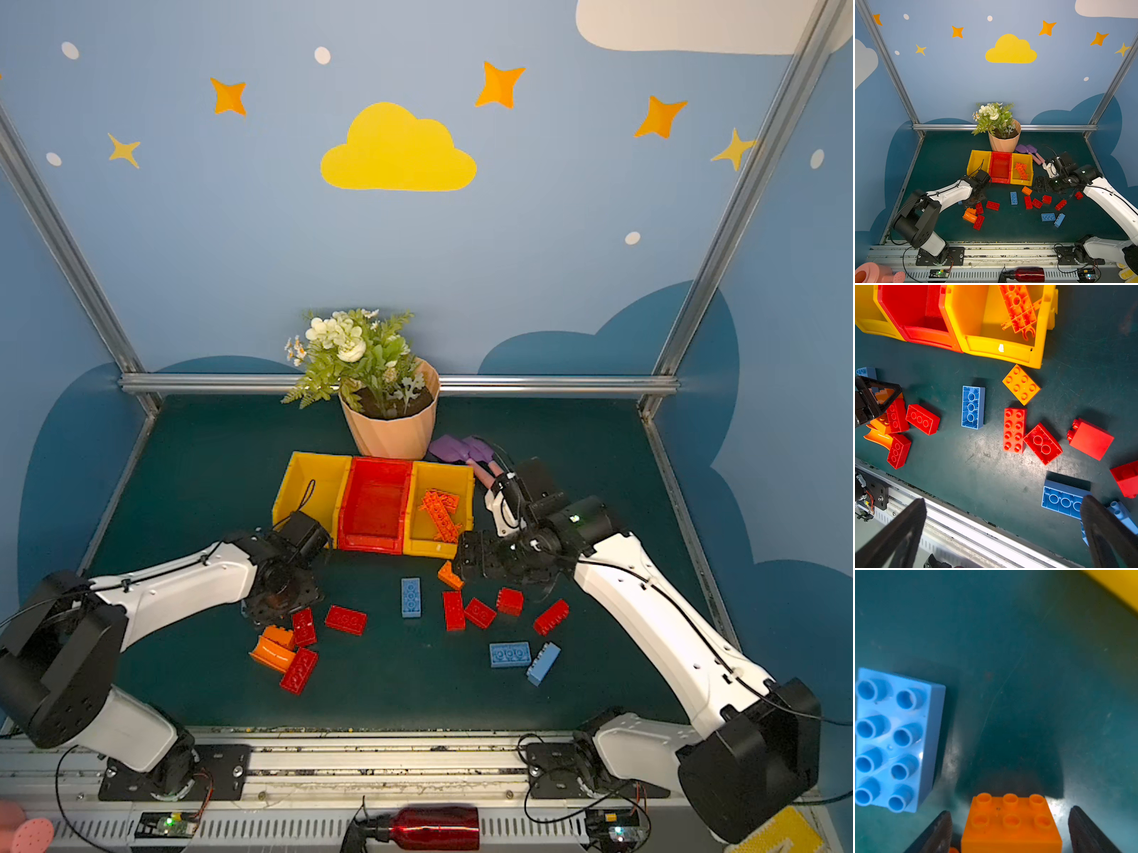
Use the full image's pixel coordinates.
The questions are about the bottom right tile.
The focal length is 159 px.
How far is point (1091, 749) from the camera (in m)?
0.100
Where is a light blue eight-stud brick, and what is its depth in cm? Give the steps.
Location: (892, 741)
Edges: (883, 806), (901, 676)
Span in pixels = √((901 - 883)² + (806 - 676)²) = 131 px
Actual span ≈ 6.5 cm
Distance = focal length × actual span / span in pixels = 159 × 6.5 / 131 = 7.9 cm
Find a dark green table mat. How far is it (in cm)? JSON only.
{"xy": [1053, 692], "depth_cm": 9.2}
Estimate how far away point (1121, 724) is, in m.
0.097
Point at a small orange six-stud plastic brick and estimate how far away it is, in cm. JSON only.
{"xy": [1011, 822], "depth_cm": 8.3}
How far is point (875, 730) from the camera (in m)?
0.072
